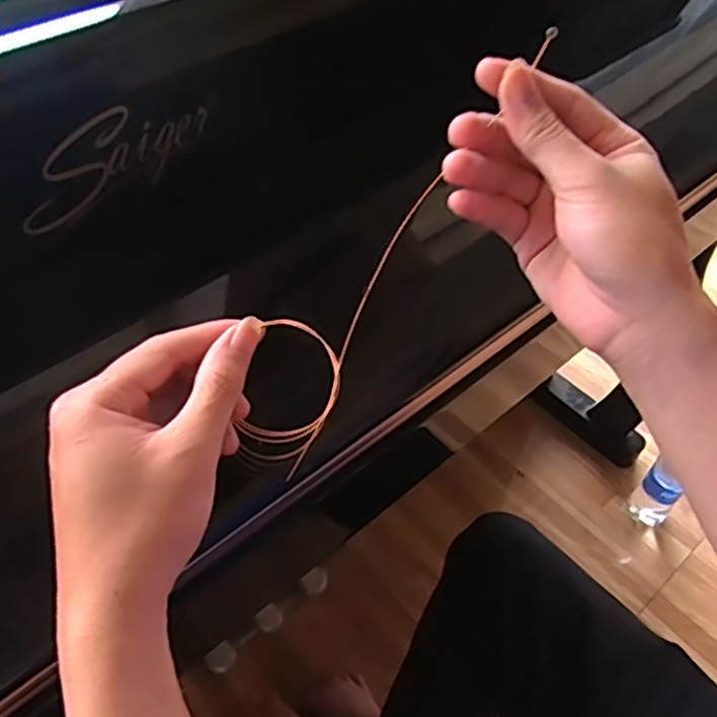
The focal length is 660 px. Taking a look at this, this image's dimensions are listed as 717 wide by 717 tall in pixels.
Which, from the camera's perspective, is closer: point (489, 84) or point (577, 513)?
point (489, 84)

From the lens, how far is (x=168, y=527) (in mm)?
257

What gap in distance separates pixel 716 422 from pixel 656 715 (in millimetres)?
296

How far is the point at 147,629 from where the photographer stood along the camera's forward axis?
25.3cm

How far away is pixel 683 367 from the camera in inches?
11.48

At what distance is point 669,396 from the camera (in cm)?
30.2

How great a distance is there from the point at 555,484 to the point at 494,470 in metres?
0.110

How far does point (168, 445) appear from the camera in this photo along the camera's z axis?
0.855ft

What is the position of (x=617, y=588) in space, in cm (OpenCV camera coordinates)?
(42.4, 37.8, 107.4)

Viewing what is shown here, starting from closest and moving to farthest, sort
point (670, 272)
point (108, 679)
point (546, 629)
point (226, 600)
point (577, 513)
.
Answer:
point (108, 679)
point (670, 272)
point (546, 629)
point (226, 600)
point (577, 513)

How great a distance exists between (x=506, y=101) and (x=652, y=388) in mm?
147

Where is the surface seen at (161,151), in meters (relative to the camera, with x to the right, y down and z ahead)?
(-0.117, -0.123, 0.389)

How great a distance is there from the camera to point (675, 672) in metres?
0.490

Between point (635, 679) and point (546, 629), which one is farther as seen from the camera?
point (546, 629)

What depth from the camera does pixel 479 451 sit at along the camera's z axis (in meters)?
1.234

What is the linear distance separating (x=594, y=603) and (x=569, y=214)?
408 mm

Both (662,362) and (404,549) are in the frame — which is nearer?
(662,362)

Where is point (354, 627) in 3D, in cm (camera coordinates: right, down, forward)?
(-0.6, 42.2, 102.8)

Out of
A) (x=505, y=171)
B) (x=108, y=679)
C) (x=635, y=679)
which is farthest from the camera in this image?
(x=635, y=679)

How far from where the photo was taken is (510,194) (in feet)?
1.074

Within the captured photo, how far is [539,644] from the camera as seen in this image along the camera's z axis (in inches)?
22.14

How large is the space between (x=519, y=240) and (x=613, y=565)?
93.5 cm

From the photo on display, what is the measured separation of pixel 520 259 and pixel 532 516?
91.2 cm
